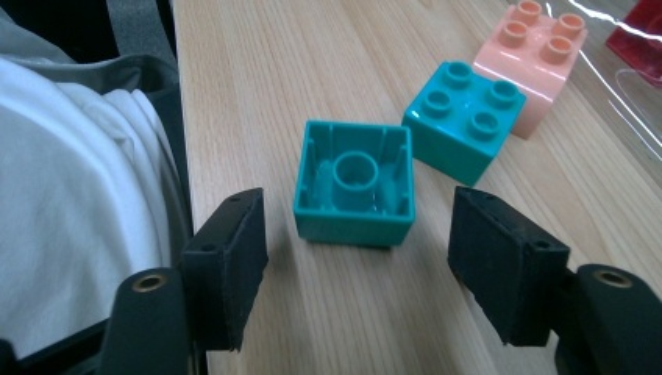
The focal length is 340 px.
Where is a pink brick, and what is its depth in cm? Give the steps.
Position in the image: (539, 47)
Opposite edges: (489, 38), (562, 86)
Size in the image = √((562 - 489)² + (86 - 38)²) = 87 px
True size ≈ 3.1 cm
Distance from the camera = focal length × true size / size in the image = 340 × 3.1 / 87 = 12.1 cm
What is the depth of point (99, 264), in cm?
11.7
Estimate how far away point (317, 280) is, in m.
0.10
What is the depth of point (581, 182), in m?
0.12
